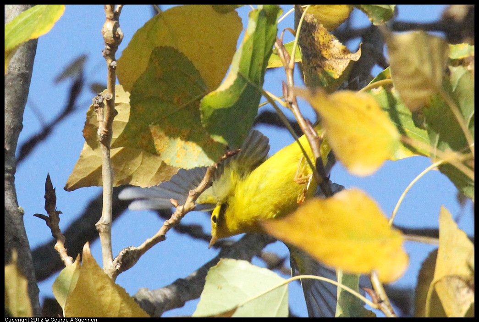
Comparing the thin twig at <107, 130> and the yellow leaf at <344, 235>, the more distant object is the thin twig.
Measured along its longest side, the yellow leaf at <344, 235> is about 61 mm.
